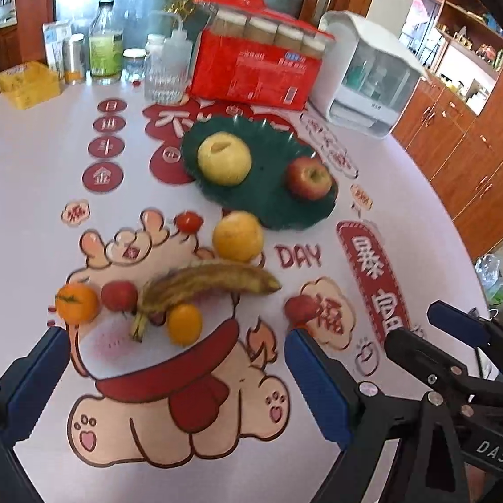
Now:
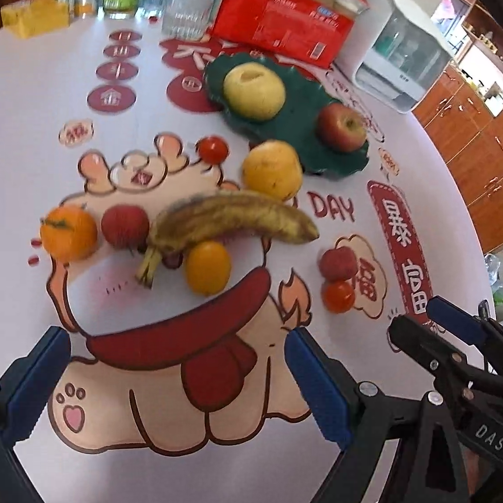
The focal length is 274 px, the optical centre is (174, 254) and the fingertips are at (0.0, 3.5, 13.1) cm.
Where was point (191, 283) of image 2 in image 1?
[172, 337]
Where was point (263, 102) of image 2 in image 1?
[230, 172]
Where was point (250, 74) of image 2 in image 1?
[219, 144]
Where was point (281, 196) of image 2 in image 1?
[244, 259]
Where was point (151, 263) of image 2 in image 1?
[140, 324]
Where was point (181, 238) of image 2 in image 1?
[162, 304]
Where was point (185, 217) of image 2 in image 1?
[163, 288]
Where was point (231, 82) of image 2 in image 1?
[203, 154]
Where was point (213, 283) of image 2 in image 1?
[188, 337]
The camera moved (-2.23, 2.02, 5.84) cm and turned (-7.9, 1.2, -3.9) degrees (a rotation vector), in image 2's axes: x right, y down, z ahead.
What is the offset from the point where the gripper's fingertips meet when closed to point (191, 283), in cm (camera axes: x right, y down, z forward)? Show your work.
Match in image 1: (172, 337)
Lens distortion: small
With the camera's turn undone = (172, 337) rotated by (7.9, -1.2, 3.9) degrees = (162, 297)
Disparity in x = 162 - 191 = -29 px
Pixels from centre = 162 - 174 = -12 px
Depth = (focal length * move right - pixels from centre * move ahead) / disparity = (274 * (-2.23) - (-12) * 5.84) / (-29) = (-611.02 - (-70.08)) / (-29) = -540.94 / (-29) = 18.7 cm
Right of the camera = (x - centre x) * depth / focal length = (191 - 174) * 18.7 / 274 = 1.2 cm
Down from the camera = (y - centre y) * depth / focal length = (283 - 254) * 18.7 / 274 = 2.0 cm
Offset = (right, down, depth) - fingertips = (1.2, 2.0, 18.7) - (0.0, 3.5, 13.1) = (1.2, -1.5, 5.6) cm
If I closed now, would that point be between the fingertips? no
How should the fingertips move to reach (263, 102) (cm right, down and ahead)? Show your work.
Match in image 1: (230, 172)
Lens distortion: too large to triangulate
Estimated depth: about 24.2 cm
Right of the camera: about 9.2 cm
Down from the camera: about -15.8 cm
Offset = (right, down, depth) - fingertips = (9.2, -15.8, 24.2) - (0.0, 3.5, 13.1) = (9.2, -19.3, 11.1) cm
If I closed now, would that point be between the fingertips? no
